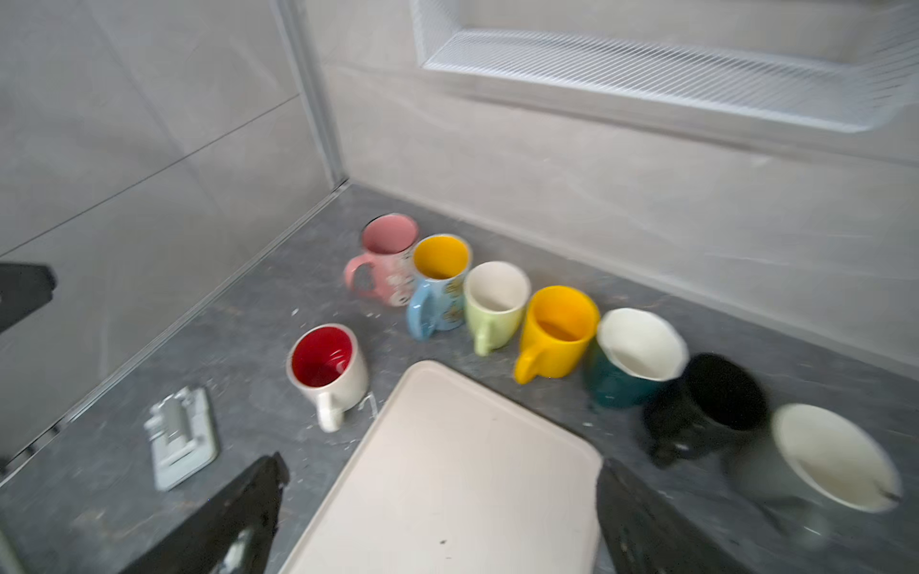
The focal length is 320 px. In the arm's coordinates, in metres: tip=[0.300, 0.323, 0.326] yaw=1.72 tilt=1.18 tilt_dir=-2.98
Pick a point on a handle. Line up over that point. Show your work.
Handle: at (330, 417)
Spot straight below the gripper: (451, 552)
Error right in the image ~ -0.138 m
Error up in the image ~ 0.119 m
Image right, in the arm's axes = (cos(yaw), sin(yaw)) = (cos(1.72), sin(1.72)) = (-0.149, 0.989)
Image up, in the arm's axes = (-sin(yaw), cos(yaw)) = (-0.989, -0.149)
Move = error right * image right + error up * image up = -0.138 * (-0.149, 0.989) + 0.119 * (-0.989, -0.149) = (-0.097, -0.154) m
Target = tip + move = (0.300, 0.323) + (-0.097, -0.154) = (0.203, 0.169) m
Distance to move = sqrt((-0.097)**2 + (-0.154)**2) = 0.182 m
Lined up already (within 0.02 m)? 0.182 >= 0.02, so no
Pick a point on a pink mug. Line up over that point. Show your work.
Pink mug: at (390, 234)
Spot straight below the gripper: (451, 552)
Error right in the image ~ -0.082 m
Error up in the image ~ 0.372 m
Image right, in the arm's axes = (cos(yaw), sin(yaw)) = (cos(1.72), sin(1.72)) = (-0.149, 0.989)
Image up, in the arm's axes = (-sin(yaw), cos(yaw)) = (-0.989, -0.149)
Move = error right * image right + error up * image up = -0.082 * (-0.149, 0.989) + 0.372 * (-0.989, -0.149) = (-0.356, -0.137) m
Target = tip + move = (0.300, 0.323) + (-0.356, -0.137) = (-0.056, 0.186) m
Distance to move = sqrt((-0.356)**2 + (-0.137)**2) = 0.381 m
Lined up already (within 0.02 m)? 0.381 >= 0.02, so no
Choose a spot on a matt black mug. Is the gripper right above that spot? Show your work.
Matt black mug: at (697, 431)
Spot straight below the gripper: (451, 552)
Error right in the image ~ 0.255 m
Error up in the image ~ 0.084 m
Image right, in the arm's axes = (cos(yaw), sin(yaw)) = (cos(1.72), sin(1.72)) = (-0.149, 0.989)
Image up, in the arm's axes = (-sin(yaw), cos(yaw)) = (-0.989, -0.149)
Move = error right * image right + error up * image up = 0.255 * (-0.149, 0.989) + 0.084 * (-0.989, -0.149) = (-0.121, 0.240) m
Target = tip + move = (0.300, 0.323) + (-0.121, 0.240) = (0.179, 0.563) m
Distance to move = sqrt((-0.121)**2 + 0.240**2) = 0.269 m
Lined up (within 0.02 m)? 0.269 >= 0.02, so no
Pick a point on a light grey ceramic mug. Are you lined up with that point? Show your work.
Light grey ceramic mug: at (818, 463)
Spot straight below the gripper: (451, 552)
Error right in the image ~ 0.341 m
Error up in the image ~ 0.052 m
Image right, in the arm's axes = (cos(yaw), sin(yaw)) = (cos(1.72), sin(1.72)) = (-0.149, 0.989)
Image up, in the arm's axes = (-sin(yaw), cos(yaw)) = (-0.989, -0.149)
Move = error right * image right + error up * image up = 0.341 * (-0.149, 0.989) + 0.052 * (-0.989, -0.149) = (-0.102, 0.330) m
Target = tip + move = (0.300, 0.323) + (-0.102, 0.330) = (0.198, 0.653) m
Distance to move = sqrt((-0.102)**2 + 0.330**2) = 0.345 m
Lined up (within 0.02 m)? 0.345 >= 0.02, so no
